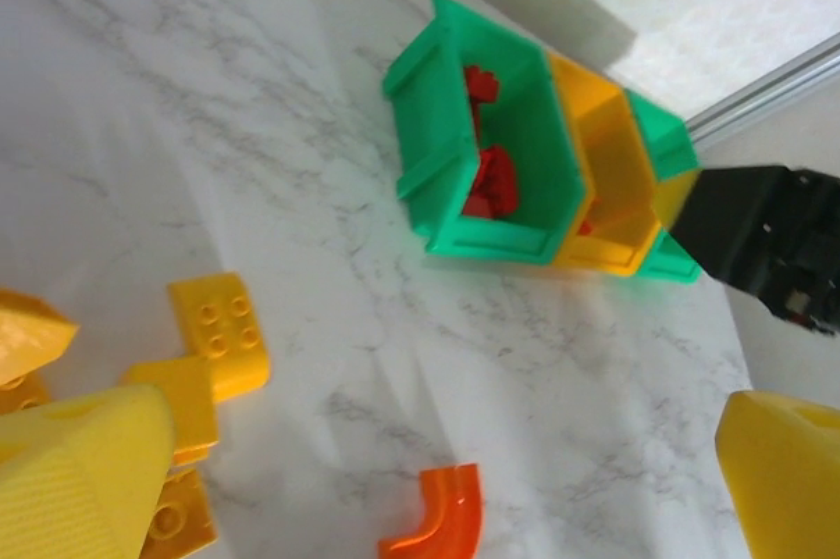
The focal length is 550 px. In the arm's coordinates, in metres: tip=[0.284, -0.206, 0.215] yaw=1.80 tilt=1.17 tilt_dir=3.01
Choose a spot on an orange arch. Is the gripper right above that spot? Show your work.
Orange arch: at (435, 527)
Spot straight below the gripper: (142, 496)
Gap right in the image ≈ 0.148 m
Gap up in the image ≈ -0.007 m
Image right, in the arm's axes = (cos(yaw), sin(yaw)) = (cos(1.80), sin(1.80)) = (-0.227, 0.974)
Image up, in the arm's axes = (-sin(yaw), cos(yaw)) = (-0.974, -0.227)
Move = gap right * image right + gap up * image up = 0.148 * (-0.227, 0.974) + (-0.007) * (-0.974, -0.227) = (-0.027, 0.146) m
Goal = tip + move = (0.284, -0.206) + (-0.027, 0.146) = (0.257, -0.060) m
Length of the move = sqrt((-0.027)^2 + 0.146^2) = 0.148 m
Lined up (within 0.02 m)? 0.148 >= 0.02, so no
